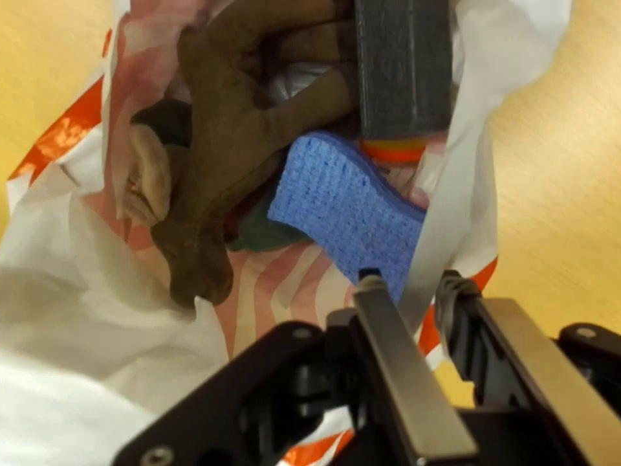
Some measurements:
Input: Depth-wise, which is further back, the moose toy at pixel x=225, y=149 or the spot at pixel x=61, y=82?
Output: the spot at pixel x=61, y=82
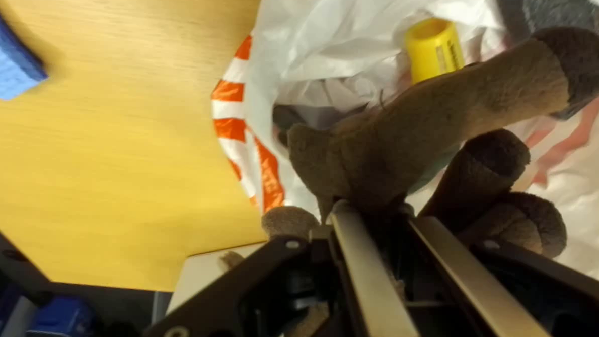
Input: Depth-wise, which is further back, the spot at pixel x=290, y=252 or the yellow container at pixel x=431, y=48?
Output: the yellow container at pixel x=431, y=48
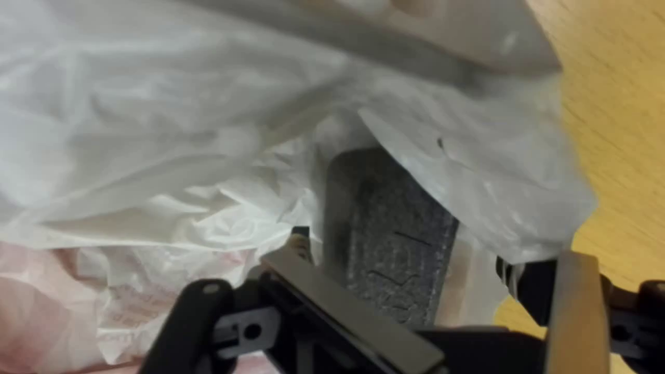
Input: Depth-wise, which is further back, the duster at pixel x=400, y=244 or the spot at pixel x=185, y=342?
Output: the duster at pixel x=400, y=244
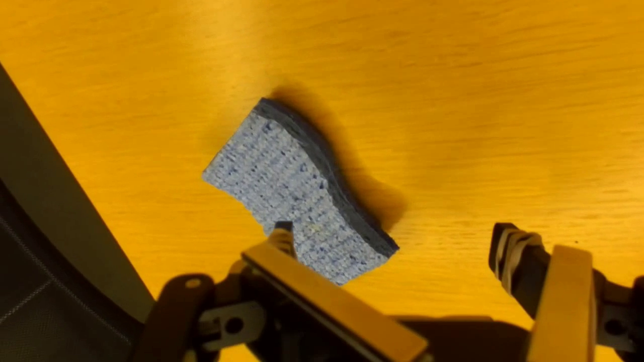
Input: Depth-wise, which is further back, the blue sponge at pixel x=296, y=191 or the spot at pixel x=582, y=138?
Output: the blue sponge at pixel x=296, y=191
